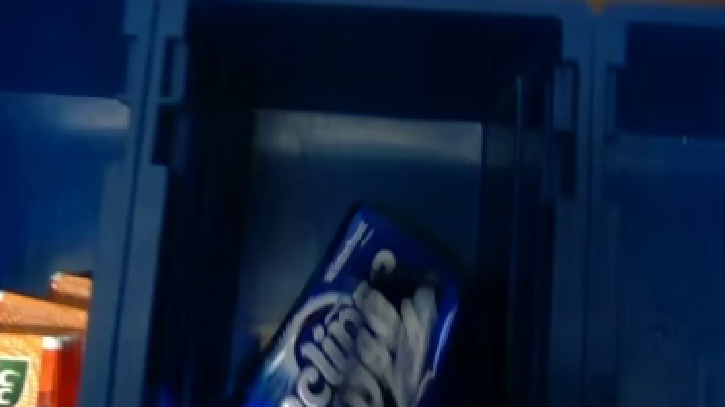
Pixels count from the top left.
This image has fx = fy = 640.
<question>At what distance from the camera does the spot at (145, 302) appear? Report lengths in mm.</question>
<answer>roughly 133 mm</answer>
<question>Distance from the spot at (271, 201) to the spot at (145, 302)? Report lengths in mm.</question>
<answer>roughly 89 mm</answer>
<question>Looking at this photo, is the spot at (271, 201) farther from the camera than the spot at (197, 10)? Yes or no?</question>
<answer>yes</answer>
<question>Distance from camera to the spot at (84, 228) minus distance to the spot at (435, 277): what is it? Report lengths in mm.</question>
<answer>roughly 33 mm</answer>
<question>Which one is more distant from the lens: the spot at (587, 320) or the spot at (474, 221)?</question>
<answer>the spot at (474, 221)</answer>
<question>Between the spot at (435, 277) and the spot at (84, 228), how far is it? Report lengths in mm.</question>
<answer>roughly 123 mm</answer>
